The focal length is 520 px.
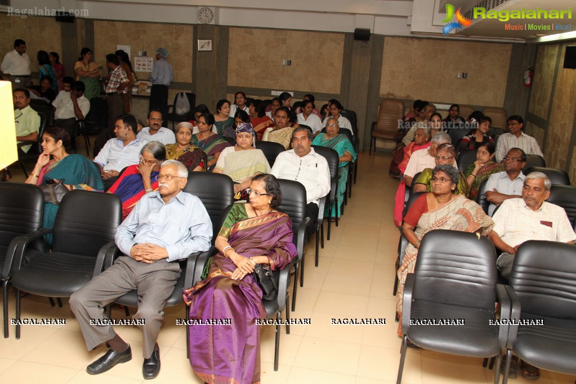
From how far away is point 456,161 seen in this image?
234 inches

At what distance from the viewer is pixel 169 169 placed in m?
3.36

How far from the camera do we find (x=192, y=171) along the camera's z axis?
428 centimetres

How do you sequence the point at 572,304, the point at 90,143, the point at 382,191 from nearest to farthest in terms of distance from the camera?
1. the point at 572,304
2. the point at 382,191
3. the point at 90,143

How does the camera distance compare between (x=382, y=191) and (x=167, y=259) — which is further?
(x=382, y=191)

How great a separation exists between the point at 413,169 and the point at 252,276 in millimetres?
2733

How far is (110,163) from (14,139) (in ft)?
11.9

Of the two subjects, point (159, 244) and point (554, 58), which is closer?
point (159, 244)

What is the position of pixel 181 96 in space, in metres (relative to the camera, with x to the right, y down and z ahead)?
(-1.86, -1.66, 9.04)

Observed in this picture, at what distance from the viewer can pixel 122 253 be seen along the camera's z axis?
3.36m

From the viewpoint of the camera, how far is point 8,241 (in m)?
3.52

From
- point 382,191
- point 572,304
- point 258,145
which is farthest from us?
point 382,191

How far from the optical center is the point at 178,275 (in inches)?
125

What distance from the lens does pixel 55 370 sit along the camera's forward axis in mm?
2949

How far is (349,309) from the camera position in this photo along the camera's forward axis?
3.81 meters

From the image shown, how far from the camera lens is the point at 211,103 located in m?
10.2

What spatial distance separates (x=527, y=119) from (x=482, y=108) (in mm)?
845

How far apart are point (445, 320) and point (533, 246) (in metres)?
0.68

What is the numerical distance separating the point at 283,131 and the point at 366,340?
341 cm

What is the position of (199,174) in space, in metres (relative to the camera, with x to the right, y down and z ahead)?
(-0.65, -0.13, 3.85)

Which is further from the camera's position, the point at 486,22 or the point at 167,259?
the point at 486,22

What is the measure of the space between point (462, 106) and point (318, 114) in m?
2.94

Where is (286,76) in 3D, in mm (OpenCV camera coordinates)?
(-33, -2230, 10039)
